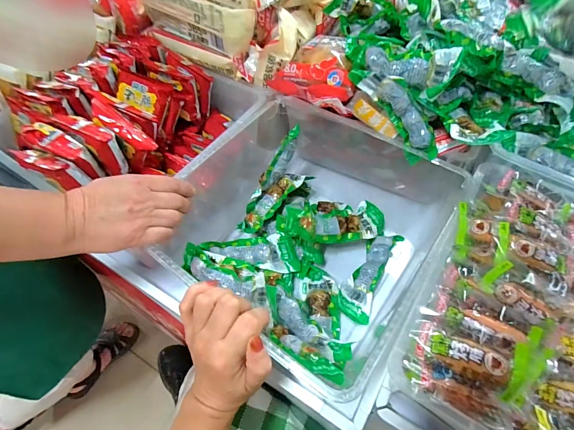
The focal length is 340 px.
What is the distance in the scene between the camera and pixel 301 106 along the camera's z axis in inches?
19.52

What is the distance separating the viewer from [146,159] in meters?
0.497

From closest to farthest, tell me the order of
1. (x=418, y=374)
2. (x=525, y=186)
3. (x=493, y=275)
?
(x=418, y=374) → (x=493, y=275) → (x=525, y=186)

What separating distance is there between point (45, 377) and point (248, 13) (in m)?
0.704

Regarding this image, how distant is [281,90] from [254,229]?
21.6 cm

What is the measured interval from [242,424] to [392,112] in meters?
0.449

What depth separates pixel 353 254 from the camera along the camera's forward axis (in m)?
0.503

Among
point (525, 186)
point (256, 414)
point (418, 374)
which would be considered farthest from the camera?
point (256, 414)

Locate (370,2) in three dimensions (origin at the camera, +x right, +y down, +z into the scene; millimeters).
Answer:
(130, -333, 526)

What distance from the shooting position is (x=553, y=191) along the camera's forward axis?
38.5 centimetres

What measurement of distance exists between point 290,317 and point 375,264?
14.1 centimetres

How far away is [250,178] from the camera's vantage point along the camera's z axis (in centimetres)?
56.0

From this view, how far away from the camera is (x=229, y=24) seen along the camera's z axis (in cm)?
46.9

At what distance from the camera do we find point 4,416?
2.611 feet

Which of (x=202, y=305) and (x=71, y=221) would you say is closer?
(x=202, y=305)

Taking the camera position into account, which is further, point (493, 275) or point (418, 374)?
point (493, 275)

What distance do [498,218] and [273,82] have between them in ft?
1.157

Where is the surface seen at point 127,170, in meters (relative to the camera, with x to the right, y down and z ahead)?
(-0.222, -0.061, 0.468)

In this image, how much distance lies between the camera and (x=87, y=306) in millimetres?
675

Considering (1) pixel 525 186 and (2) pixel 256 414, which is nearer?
(1) pixel 525 186

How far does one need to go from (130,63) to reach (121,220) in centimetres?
29.6

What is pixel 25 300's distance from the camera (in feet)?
1.836

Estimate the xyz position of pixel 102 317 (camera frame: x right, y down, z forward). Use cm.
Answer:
(-39.2, 21.7, 71.2)
